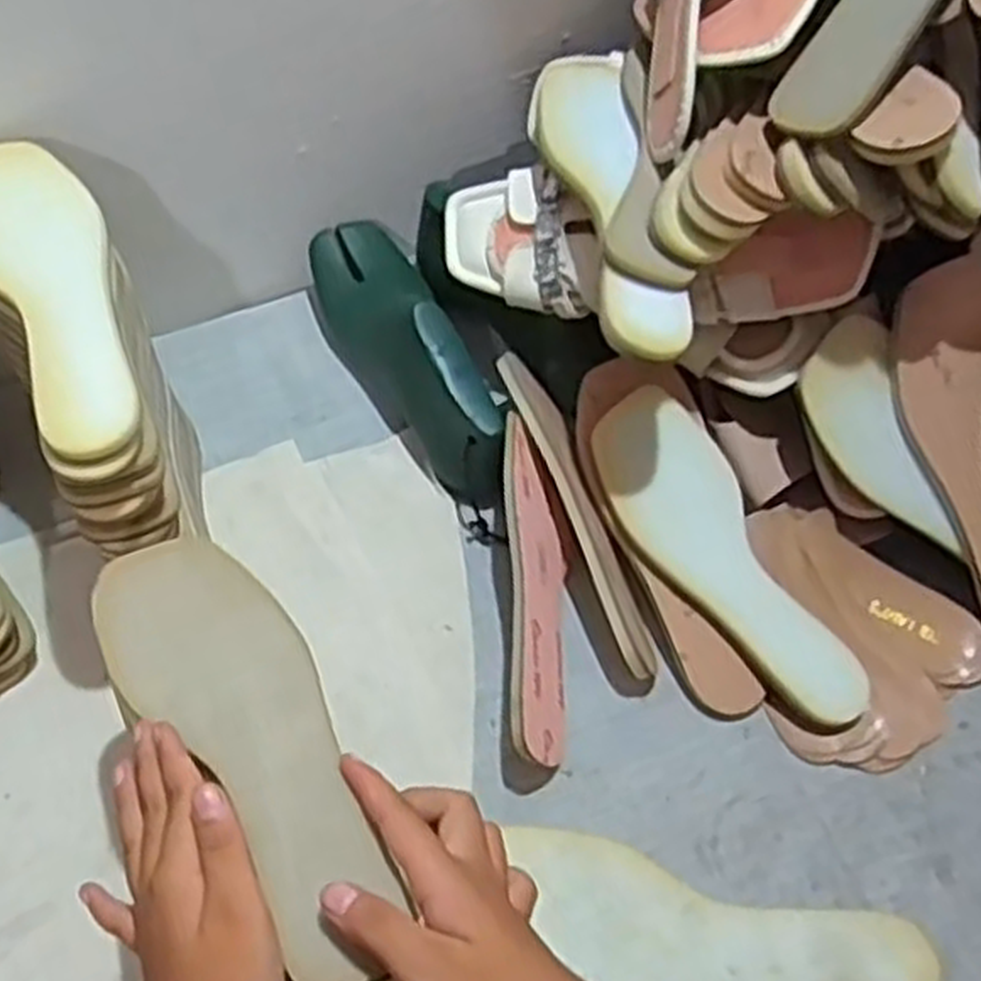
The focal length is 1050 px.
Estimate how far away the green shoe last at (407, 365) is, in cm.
74.9
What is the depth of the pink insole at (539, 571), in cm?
66.6
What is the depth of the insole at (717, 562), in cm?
66.9
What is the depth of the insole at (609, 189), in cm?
64.8
